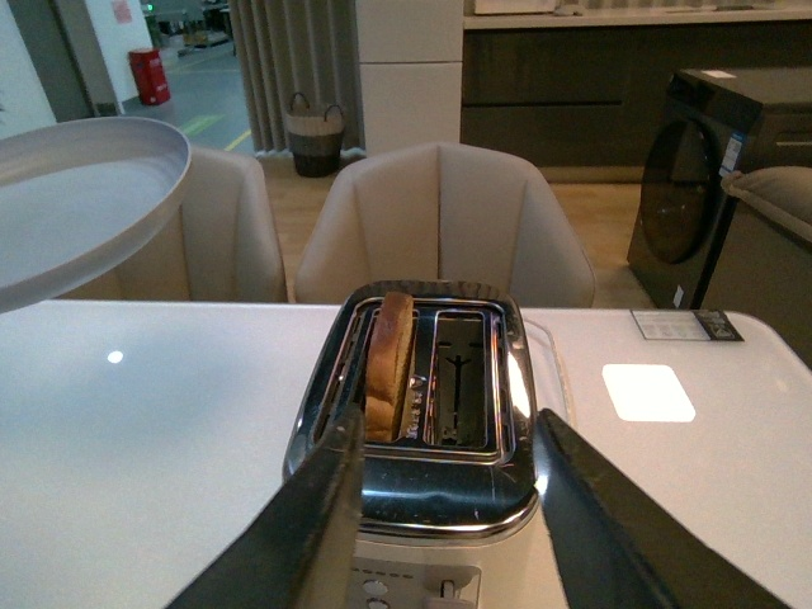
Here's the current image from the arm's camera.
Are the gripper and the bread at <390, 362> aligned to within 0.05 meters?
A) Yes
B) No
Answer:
B
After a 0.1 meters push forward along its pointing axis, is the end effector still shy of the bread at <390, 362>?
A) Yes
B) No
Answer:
A
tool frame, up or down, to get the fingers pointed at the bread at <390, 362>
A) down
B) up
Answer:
A
